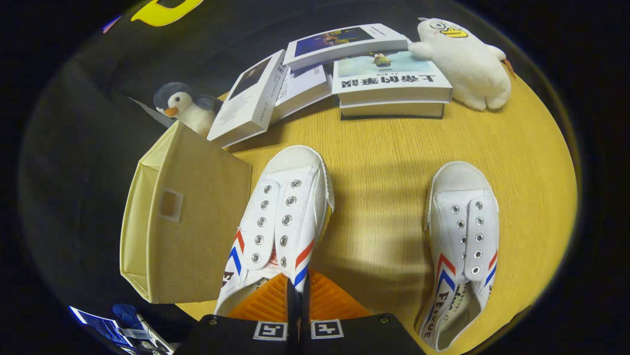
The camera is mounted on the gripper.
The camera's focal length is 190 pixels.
depth at the top book at (390, 75) = 221 millimeters
range to pixel (223, 151) = 290 millimeters
pixel (429, 270) z-depth = 177 millimeters
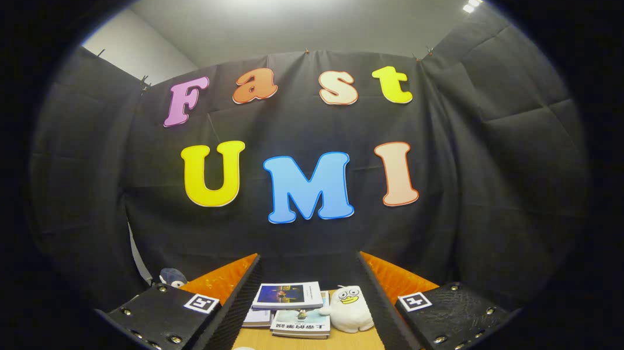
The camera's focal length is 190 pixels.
depth at the white duck toy at (352, 308) = 383 millimeters
range to pixel (382, 161) = 779 millimeters
pixel (444, 252) z-depth = 604 millimeters
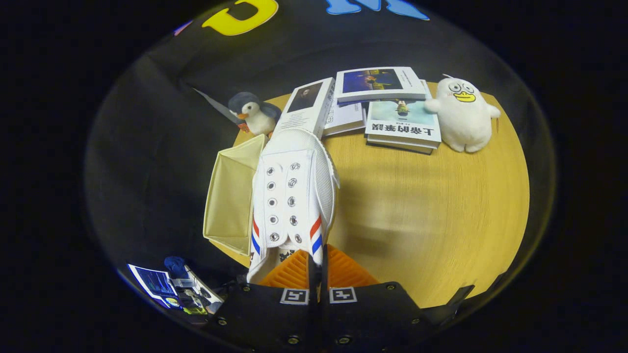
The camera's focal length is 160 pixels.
depth at pixel (201, 185) = 876 millimeters
range to the white sneaker at (293, 196) = 130 millimeters
the beige fabric storage box at (233, 196) z-depth = 432 millimeters
